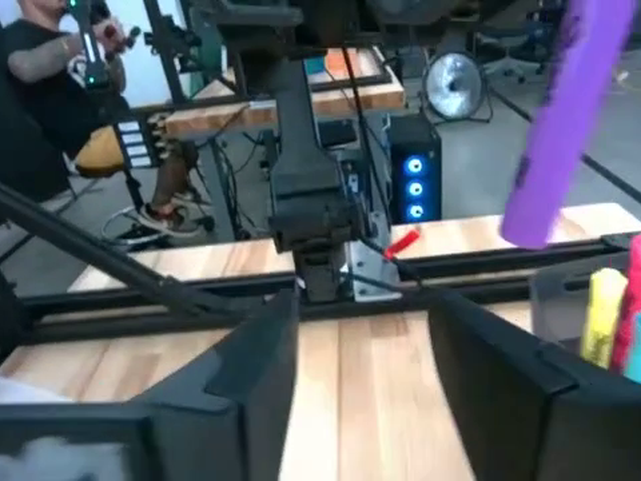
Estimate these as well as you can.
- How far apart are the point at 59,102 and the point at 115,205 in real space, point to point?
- about 136 centimetres
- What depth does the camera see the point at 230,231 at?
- about 164 centimetres
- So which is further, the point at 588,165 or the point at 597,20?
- the point at 588,165
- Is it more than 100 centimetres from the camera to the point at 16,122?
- yes
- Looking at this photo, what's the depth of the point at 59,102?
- about 170 centimetres
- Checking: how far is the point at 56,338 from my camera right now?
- about 50 centimetres
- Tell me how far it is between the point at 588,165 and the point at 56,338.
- about 295 centimetres
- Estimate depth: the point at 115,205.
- about 298 centimetres
